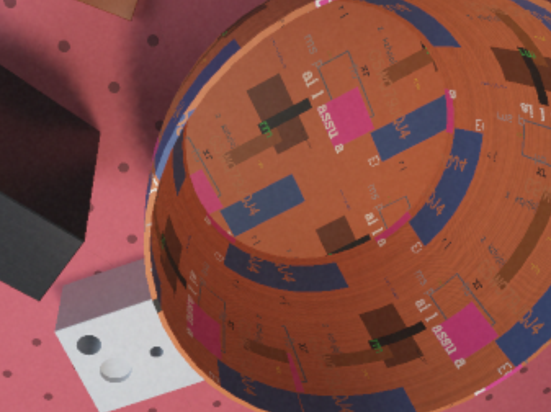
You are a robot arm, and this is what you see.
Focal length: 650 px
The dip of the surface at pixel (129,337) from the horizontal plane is 0°.
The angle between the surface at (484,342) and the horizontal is 86°.
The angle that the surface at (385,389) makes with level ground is 87°.
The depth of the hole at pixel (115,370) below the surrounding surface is 0.6 centimeters.
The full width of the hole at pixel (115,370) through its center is 2.4 centimeters.
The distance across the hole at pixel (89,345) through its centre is 1.8 centimeters.
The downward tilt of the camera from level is 63°.
